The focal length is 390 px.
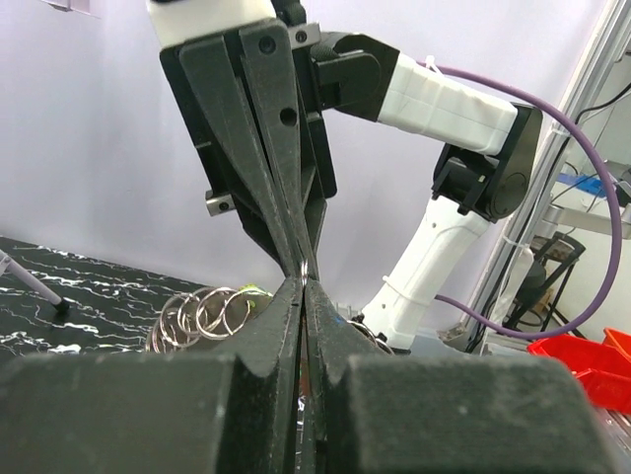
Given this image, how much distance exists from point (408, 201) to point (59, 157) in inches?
26.82

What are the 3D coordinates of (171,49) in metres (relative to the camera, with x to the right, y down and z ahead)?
(-0.062, -0.086, 0.173)

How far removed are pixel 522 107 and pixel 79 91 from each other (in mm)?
712

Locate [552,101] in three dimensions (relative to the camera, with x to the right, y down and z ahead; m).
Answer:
(0.415, -0.236, 0.649)

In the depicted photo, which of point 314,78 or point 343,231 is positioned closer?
point 314,78

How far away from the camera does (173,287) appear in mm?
755

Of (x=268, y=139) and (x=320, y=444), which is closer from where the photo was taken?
(x=320, y=444)

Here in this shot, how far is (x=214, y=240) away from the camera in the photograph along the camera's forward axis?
78.2 centimetres

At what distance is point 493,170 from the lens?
414 millimetres

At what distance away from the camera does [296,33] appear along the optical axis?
0.616 ft

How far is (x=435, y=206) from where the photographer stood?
0.47m

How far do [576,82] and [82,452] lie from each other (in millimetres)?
799

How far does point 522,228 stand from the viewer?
718 mm

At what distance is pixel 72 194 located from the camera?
77.0 centimetres

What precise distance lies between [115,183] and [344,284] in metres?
0.50

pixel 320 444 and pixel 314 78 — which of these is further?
pixel 314 78

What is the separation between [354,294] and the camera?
2.720ft
